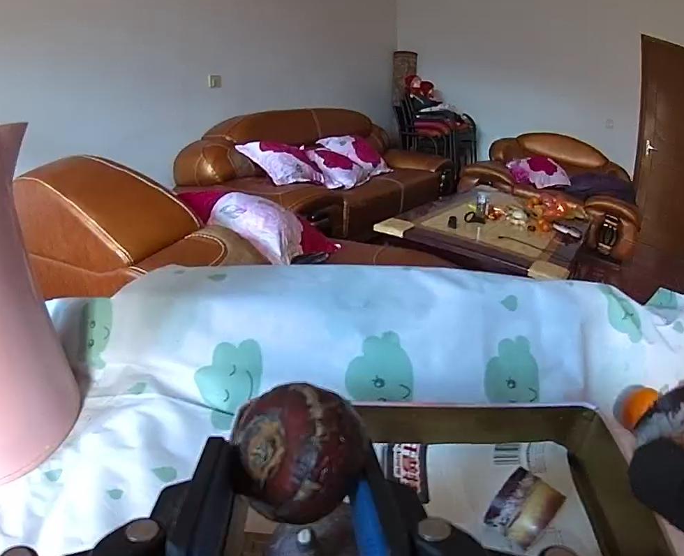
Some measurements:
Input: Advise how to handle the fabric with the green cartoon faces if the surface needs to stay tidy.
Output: Avoid snagging or dragging it.
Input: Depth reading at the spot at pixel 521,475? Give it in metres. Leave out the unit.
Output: 0.174
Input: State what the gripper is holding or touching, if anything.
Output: A round, dark-red object with brown, rough patches.
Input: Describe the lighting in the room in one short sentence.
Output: The room has soft, uneven light, with dimmer areas toward the back.
